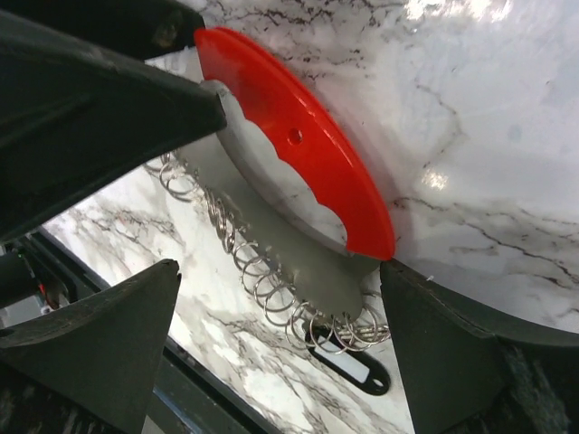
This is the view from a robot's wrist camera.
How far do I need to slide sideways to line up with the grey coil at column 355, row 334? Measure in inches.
right by 1.5 inches
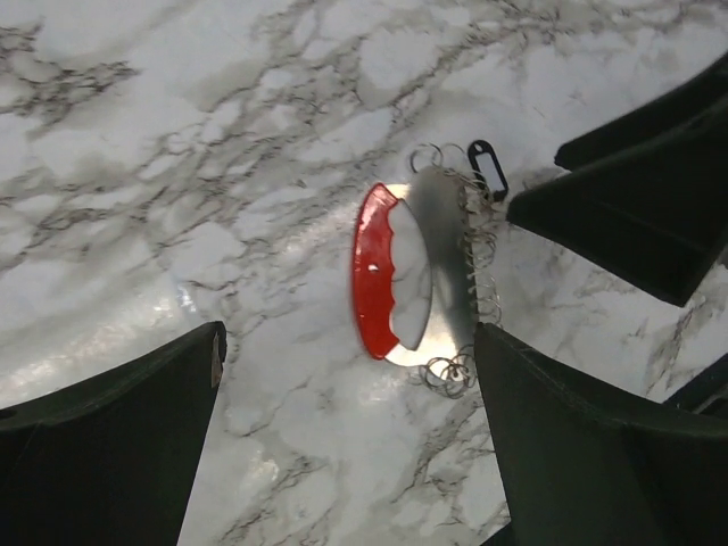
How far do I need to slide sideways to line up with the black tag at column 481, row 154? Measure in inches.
right by 3.6 inches
